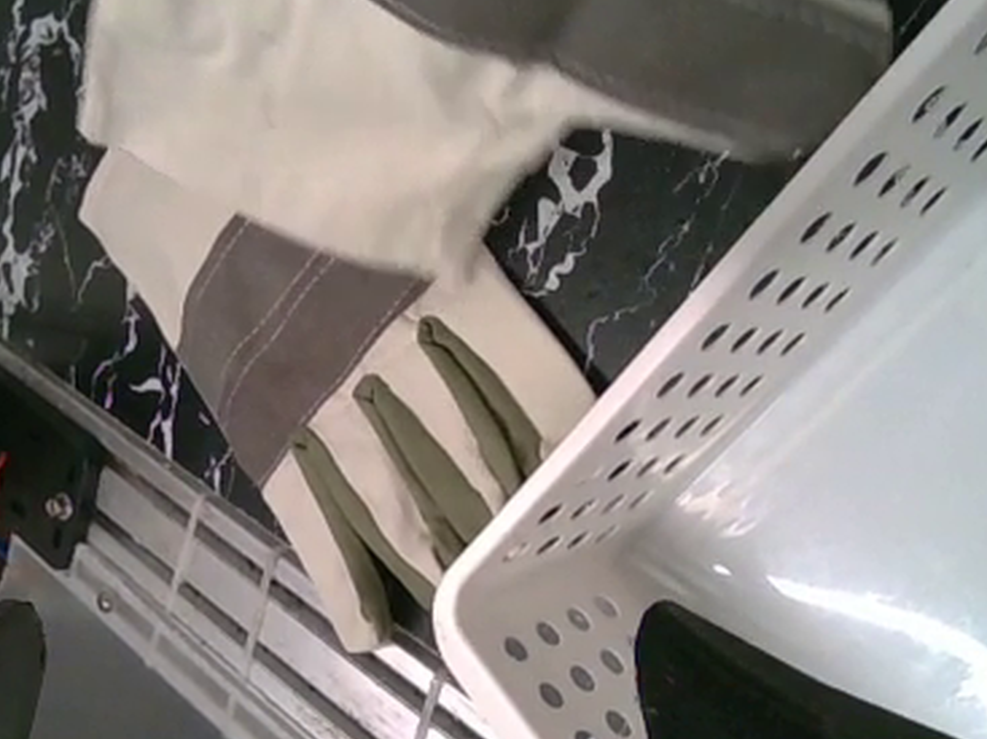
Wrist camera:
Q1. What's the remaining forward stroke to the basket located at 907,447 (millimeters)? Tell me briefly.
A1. About 102 millimetres along the axis.

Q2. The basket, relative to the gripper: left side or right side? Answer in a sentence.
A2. For the basket, it's right.

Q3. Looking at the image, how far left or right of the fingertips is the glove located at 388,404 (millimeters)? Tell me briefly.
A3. 13 millimetres to the right or so.

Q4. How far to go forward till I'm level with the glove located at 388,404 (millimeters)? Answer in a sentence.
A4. I'd say 178 millimetres.

